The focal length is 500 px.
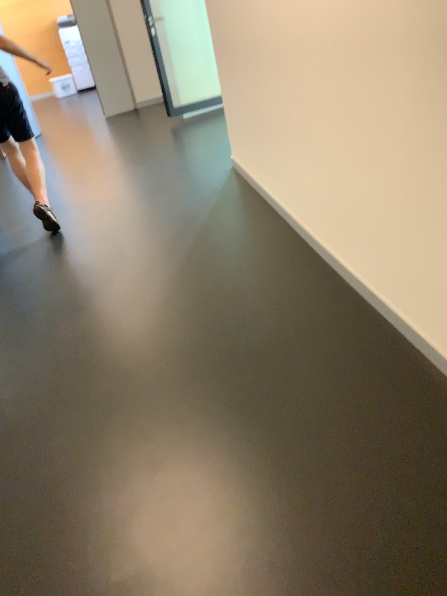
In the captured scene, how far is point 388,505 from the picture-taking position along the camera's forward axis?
1.47 meters

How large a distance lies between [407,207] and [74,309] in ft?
5.94

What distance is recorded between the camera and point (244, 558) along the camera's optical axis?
141 centimetres

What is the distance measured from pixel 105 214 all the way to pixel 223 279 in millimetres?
1543

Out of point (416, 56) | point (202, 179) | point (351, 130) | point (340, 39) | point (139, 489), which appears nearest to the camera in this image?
point (416, 56)

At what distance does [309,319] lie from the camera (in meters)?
2.29

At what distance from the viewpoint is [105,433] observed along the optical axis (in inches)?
76.1

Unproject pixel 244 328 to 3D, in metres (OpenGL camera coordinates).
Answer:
(0.09, -0.15, -2.33)

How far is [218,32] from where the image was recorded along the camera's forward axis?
3.40 metres

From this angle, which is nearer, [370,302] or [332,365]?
[332,365]

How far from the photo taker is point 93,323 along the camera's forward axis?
102 inches

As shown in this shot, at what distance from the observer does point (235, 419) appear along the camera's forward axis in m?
1.87

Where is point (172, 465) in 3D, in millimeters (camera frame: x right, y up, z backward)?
(-182, -593, -1739)

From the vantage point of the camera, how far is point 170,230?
3.36 meters

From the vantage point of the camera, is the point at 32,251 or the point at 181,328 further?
the point at 32,251

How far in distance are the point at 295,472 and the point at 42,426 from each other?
1059mm

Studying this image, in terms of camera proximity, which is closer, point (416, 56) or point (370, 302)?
point (416, 56)

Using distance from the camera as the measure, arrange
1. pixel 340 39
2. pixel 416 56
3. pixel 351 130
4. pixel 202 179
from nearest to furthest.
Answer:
pixel 416 56
pixel 340 39
pixel 351 130
pixel 202 179

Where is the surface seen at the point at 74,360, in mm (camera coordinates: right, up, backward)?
(-708, -305, -2348)

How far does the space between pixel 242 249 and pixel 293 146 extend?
0.66m

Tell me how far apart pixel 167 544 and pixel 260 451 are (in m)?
0.43

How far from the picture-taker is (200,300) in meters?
2.59

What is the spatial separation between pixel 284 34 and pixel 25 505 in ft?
7.41
